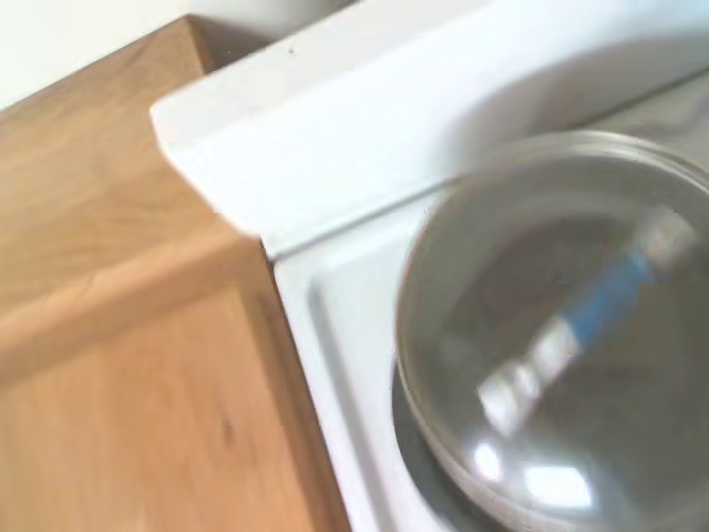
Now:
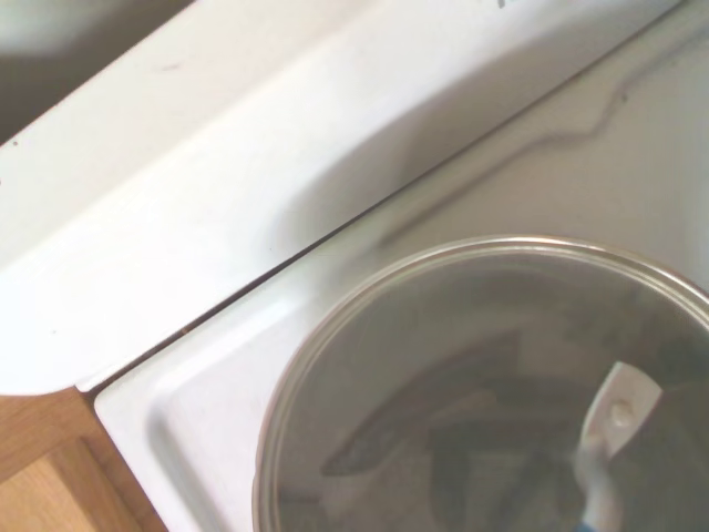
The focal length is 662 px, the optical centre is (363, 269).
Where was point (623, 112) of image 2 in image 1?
out of view
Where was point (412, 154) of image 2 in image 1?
[546, 111]
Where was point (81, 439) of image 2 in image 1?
[258, 295]
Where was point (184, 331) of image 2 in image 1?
[347, 228]
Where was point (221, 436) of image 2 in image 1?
[358, 309]
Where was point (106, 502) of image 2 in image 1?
[267, 339]
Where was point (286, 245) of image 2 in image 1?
[438, 167]
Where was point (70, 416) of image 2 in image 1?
[253, 276]
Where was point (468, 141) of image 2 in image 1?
[590, 115]
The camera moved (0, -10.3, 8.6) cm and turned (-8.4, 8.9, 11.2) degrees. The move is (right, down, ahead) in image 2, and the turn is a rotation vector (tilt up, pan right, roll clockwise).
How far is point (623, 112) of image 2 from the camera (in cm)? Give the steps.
Same point in image 1: out of view, so can't triangulate
Depth by eye ≈ 28.1 cm
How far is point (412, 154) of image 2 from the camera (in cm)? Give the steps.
Same point in image 1: (546, 111)
Lens distortion: small
Corrected for the turn = (546, 111) rotated by (8.4, -8.9, -11.2) degrees = (402, -14)
Disparity in y = -14 - 154 = -168 px
Pixels from centre = -14 - 269 = -283 px
Depth = (focal length · move down - pixels from centre · move ahead) / disparity = (662 · (-10.3) - (-283) · 8.6) / (-168) = (-6818.6 - (-2433.8)) / (-168) = -4384.8 / (-168) = 26.1 cm
